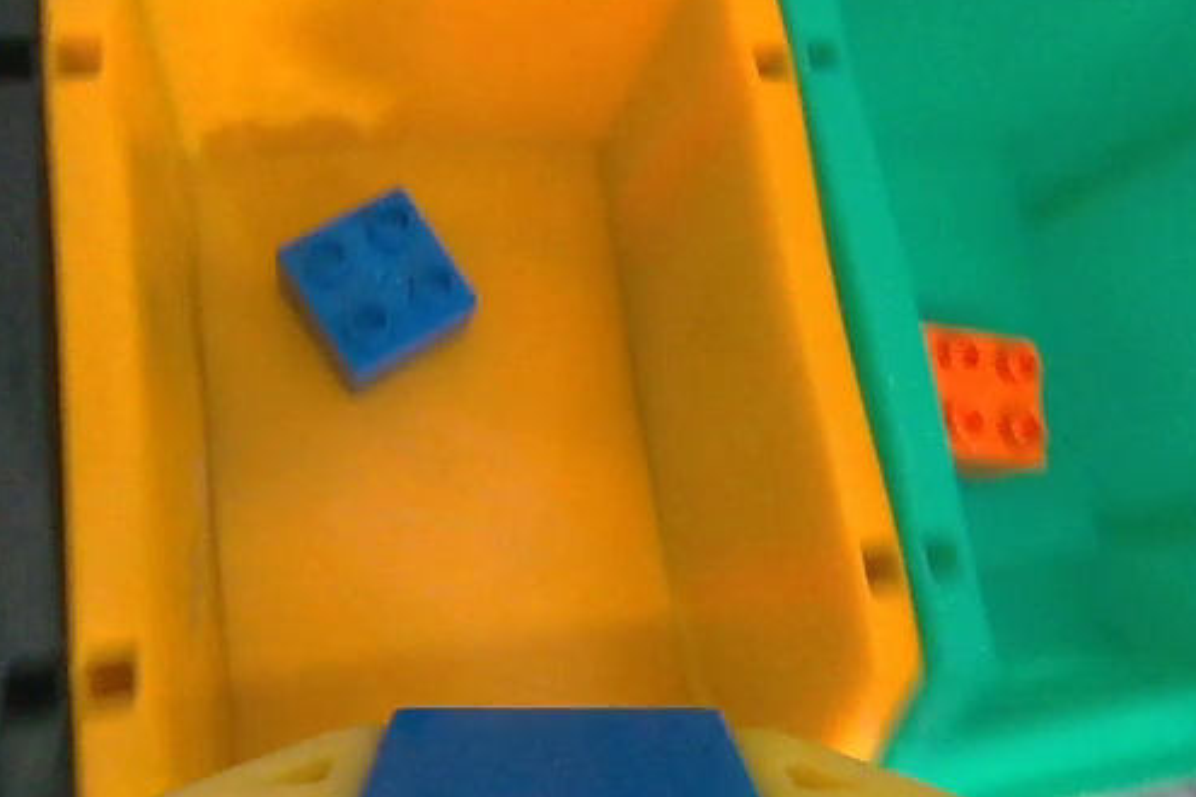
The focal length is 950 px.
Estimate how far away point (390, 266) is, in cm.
20.0
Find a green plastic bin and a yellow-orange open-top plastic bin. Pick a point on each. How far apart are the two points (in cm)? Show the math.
Green plastic bin: at (1054, 97), depth ≈ 23.1 cm
Yellow-orange open-top plastic bin: at (614, 496), depth ≈ 22.1 cm
Offset across the image ≈ 14.6 cm
Depth offset = 23.1 − 22.1 = 1.0 cm
Total distance = √(offset across the image² + depth offset²) = √(14.6² + 1.0²) = 14.6 cm
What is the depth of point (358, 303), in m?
0.195
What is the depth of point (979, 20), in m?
0.203
